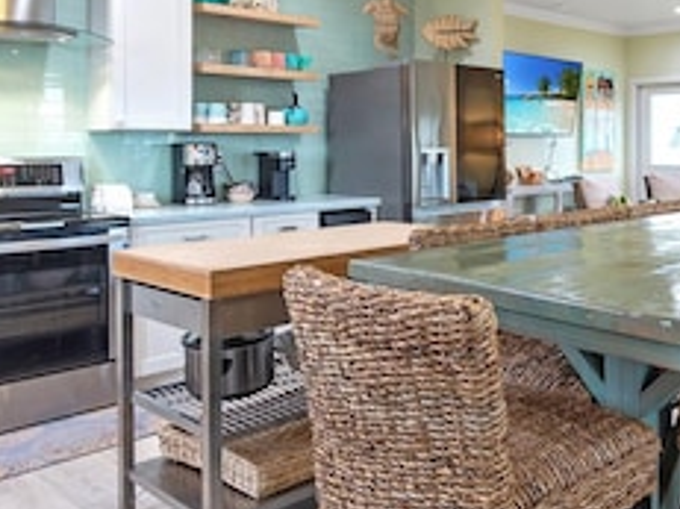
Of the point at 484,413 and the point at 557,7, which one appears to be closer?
the point at 484,413

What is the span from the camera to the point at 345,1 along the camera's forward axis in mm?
5410

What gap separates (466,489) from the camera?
1107 millimetres

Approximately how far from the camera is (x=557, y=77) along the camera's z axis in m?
7.78

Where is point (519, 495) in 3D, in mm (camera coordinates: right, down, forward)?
(272, 348, 1145)

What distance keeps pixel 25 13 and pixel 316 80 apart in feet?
6.30

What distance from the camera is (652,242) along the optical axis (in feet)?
6.42

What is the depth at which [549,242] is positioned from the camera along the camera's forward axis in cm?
197

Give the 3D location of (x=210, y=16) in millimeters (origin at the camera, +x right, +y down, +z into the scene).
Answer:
(-752, -1477, 4794)

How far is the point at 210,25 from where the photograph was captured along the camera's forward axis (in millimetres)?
4820

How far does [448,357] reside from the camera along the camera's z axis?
103cm

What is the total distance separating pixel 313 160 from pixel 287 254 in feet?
10.00

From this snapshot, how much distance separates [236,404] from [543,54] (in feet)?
20.0

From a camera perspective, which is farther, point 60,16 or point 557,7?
point 557,7

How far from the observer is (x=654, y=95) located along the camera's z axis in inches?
335

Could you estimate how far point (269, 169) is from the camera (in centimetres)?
495

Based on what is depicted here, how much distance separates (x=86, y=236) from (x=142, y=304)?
141cm

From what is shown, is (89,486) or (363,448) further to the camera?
(89,486)

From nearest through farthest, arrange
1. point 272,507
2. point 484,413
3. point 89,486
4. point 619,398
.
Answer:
point 484,413
point 619,398
point 272,507
point 89,486

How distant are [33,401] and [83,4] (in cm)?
207

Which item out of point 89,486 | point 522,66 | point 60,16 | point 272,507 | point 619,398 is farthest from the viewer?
point 522,66

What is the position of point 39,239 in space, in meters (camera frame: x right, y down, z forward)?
(-1.29, -0.09, 3.73)

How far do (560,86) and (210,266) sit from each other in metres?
6.44
